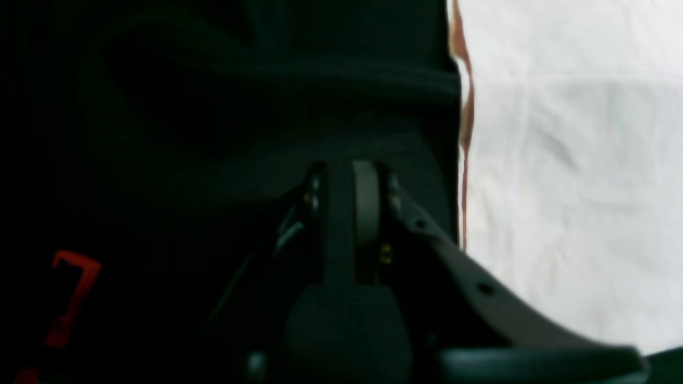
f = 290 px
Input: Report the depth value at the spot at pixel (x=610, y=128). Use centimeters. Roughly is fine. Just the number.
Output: 14
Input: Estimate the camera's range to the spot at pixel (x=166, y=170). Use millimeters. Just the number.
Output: 186
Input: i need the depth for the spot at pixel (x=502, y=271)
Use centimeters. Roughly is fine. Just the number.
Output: 14
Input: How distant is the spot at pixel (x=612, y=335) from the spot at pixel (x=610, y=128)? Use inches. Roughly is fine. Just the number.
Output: 4
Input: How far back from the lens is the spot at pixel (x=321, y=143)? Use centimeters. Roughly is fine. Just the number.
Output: 17
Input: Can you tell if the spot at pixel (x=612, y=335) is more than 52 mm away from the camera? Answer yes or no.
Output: yes
